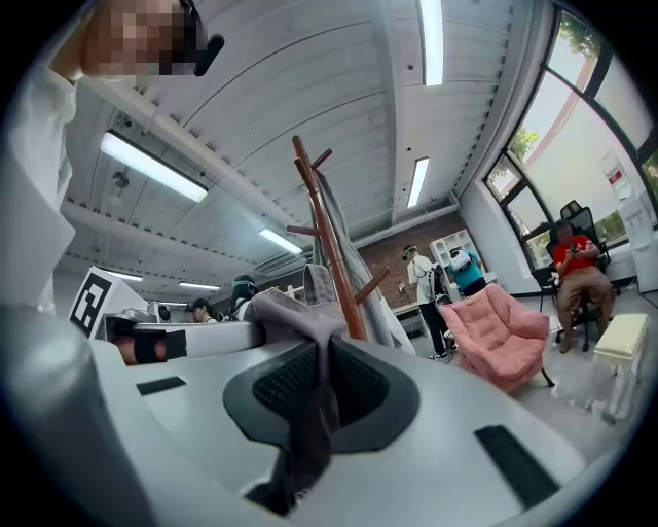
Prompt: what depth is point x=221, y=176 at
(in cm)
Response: 138.1 cm

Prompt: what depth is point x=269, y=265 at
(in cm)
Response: 406.3 cm

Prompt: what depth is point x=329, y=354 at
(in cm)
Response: 9.9 cm

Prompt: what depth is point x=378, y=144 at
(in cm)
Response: 175.1 cm

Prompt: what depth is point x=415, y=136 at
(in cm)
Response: 164.7 cm

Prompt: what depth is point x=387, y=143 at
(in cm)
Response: 175.1 cm

